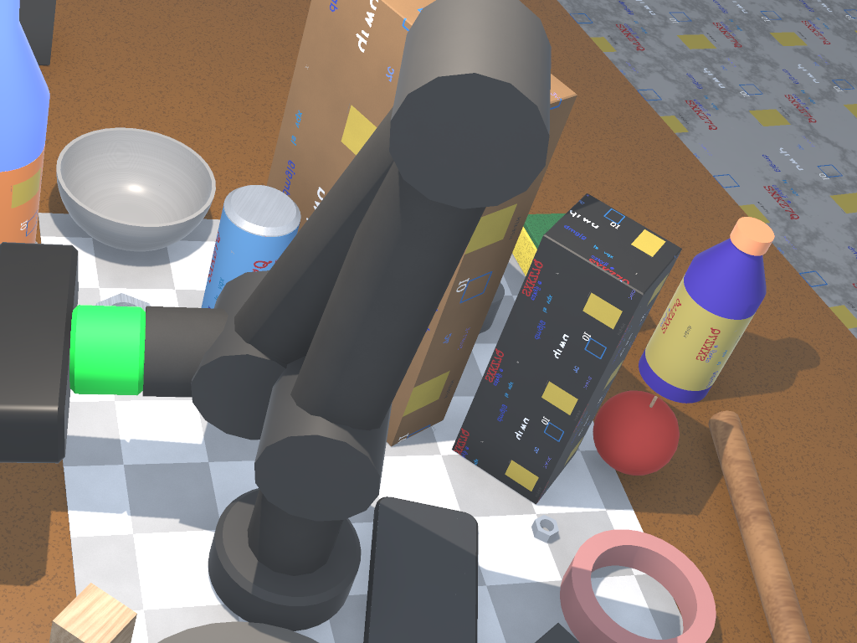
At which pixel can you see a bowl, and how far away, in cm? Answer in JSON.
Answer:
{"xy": [134, 187], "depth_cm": 107.8}

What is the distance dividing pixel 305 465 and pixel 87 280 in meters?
0.35

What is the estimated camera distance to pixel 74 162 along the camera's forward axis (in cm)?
104.0

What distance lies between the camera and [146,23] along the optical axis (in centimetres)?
127.8

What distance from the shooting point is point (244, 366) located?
30.31 inches

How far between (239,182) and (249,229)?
0.854ft

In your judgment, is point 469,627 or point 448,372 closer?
point 469,627

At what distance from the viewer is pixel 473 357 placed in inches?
41.58

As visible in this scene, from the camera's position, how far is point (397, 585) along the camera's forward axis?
864 millimetres

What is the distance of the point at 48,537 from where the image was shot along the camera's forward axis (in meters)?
0.83

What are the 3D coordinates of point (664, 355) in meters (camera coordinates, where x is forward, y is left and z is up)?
(1.069, -0.189, -0.027)

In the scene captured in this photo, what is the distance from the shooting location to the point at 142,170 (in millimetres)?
1079

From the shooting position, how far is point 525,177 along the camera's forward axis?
0.59m

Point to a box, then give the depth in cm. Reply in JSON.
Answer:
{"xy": [563, 344], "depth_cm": 87.5}

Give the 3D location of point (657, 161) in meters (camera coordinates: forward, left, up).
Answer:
(1.348, -0.232, 0.162)

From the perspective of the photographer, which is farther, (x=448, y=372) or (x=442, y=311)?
(x=448, y=372)

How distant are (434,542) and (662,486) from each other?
8.18 inches

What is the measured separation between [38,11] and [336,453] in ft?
2.00

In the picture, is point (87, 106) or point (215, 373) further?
point (87, 106)
